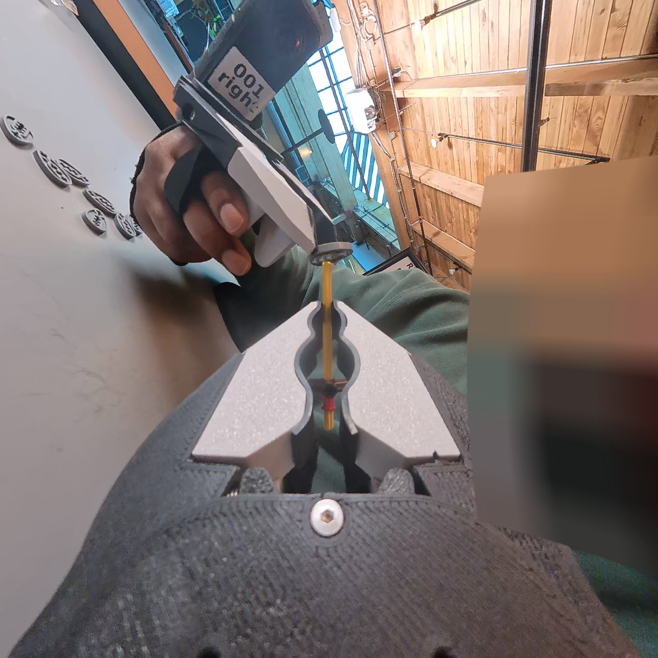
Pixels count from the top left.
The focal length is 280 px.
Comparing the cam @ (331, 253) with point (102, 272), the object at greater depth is point (102, 272).
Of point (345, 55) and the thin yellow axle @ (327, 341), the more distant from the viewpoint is point (345, 55).
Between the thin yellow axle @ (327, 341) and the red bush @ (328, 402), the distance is 3 cm.
